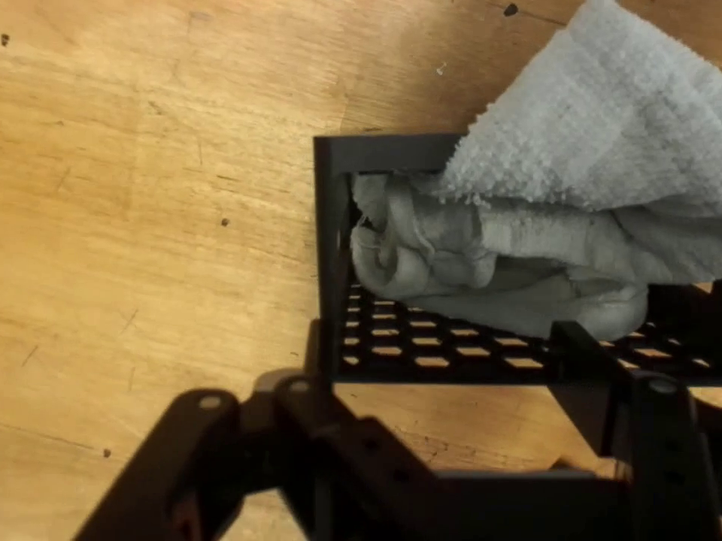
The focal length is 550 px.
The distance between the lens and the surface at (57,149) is 29.2 centimetres.
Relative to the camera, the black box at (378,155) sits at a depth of 15.3 centimetres.
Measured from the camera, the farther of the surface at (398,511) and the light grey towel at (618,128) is the light grey towel at (618,128).
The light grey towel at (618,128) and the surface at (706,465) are 8.5 centimetres apart.
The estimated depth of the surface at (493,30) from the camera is 27.1 centimetres.
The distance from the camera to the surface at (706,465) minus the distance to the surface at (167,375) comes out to -23.5 centimetres.
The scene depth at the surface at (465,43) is 27.3 centimetres.
